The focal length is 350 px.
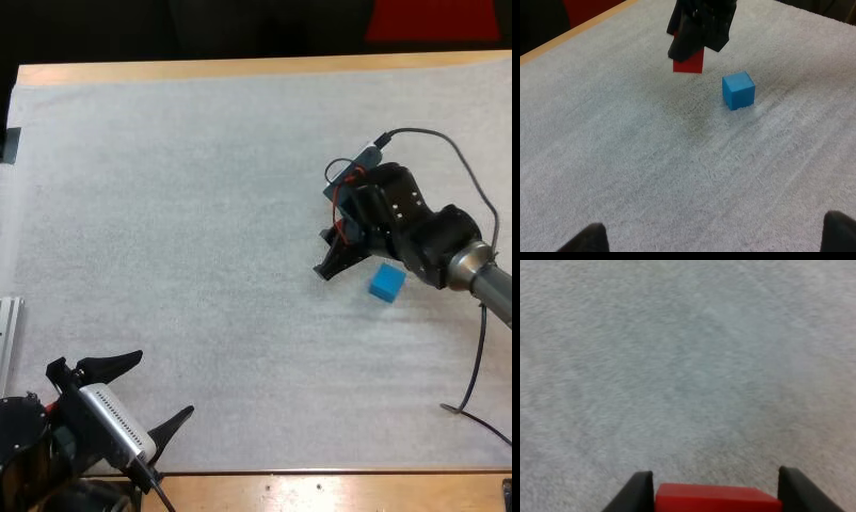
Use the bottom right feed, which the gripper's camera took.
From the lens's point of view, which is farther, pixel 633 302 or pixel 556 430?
pixel 633 302

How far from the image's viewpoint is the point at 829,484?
0.760 feet

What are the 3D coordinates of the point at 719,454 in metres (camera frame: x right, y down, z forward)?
(0.021, 0.045, 0.231)

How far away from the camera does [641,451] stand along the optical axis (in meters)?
0.228

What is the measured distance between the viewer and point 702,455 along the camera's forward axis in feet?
0.756

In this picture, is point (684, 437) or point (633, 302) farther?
point (633, 302)

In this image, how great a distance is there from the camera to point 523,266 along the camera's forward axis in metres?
0.256

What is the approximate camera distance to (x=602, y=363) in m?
0.242

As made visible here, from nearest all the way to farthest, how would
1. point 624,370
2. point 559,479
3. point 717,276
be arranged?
point 559,479 → point 624,370 → point 717,276

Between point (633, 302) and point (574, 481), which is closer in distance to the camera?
point (574, 481)

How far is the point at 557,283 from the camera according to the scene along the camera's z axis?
0.836ft

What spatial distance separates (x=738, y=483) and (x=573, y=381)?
127 millimetres

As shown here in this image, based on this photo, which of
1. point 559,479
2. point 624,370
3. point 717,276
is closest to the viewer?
point 559,479

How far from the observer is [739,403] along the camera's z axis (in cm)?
24.2

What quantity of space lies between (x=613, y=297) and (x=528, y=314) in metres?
0.058

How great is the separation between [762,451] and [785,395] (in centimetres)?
4.2

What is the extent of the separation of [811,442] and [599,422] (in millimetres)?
141

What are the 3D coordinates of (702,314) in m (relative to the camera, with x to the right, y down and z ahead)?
(0.010, -0.051, 0.257)

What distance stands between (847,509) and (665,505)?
174 mm

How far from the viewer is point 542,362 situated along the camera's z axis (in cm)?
23.9

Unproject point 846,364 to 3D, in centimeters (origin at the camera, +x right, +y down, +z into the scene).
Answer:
(11.2, -1.5, 25.2)

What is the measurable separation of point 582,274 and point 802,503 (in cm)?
22.6

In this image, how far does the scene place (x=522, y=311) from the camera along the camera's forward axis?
0.248 m
